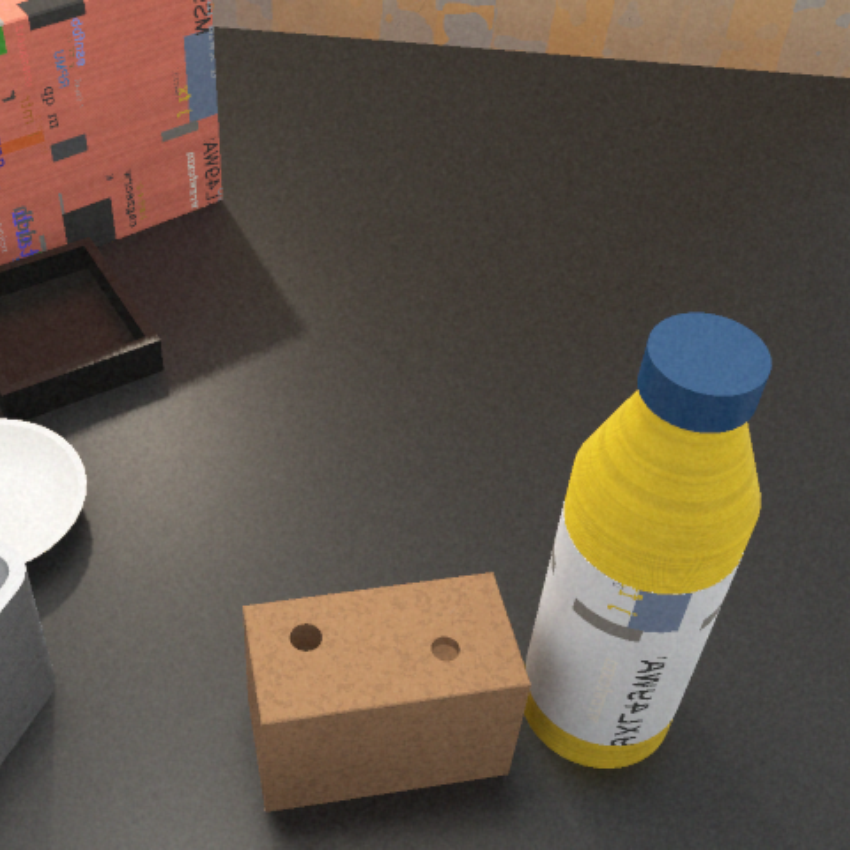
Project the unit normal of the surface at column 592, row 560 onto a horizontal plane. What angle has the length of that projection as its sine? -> 89°
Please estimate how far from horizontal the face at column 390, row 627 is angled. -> 0°
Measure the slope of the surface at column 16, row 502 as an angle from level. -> 0°
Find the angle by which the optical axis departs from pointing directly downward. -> 44°
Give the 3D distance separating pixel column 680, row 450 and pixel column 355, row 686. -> 5 inches
